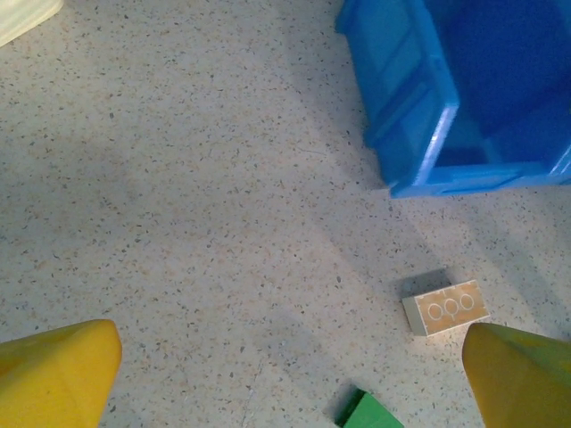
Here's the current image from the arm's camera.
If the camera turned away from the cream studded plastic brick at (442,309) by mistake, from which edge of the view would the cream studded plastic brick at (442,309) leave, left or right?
right

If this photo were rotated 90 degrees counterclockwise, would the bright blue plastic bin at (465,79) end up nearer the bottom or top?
top

